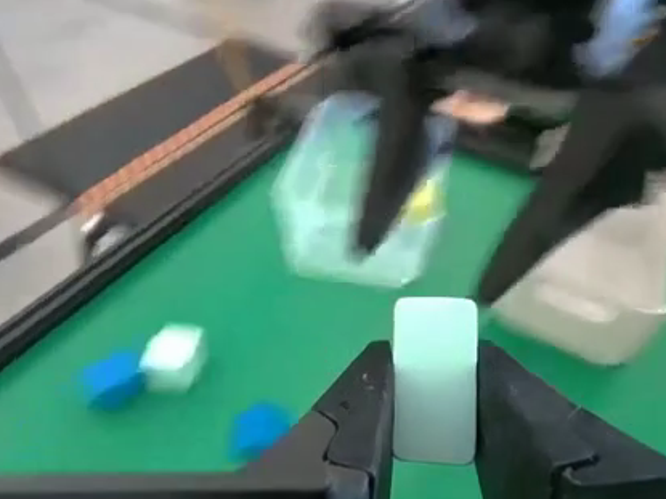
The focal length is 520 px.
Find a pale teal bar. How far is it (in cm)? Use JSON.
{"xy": [435, 381], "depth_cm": 9.2}
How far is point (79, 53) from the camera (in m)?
2.603
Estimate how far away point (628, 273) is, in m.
0.520
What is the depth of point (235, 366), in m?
0.411
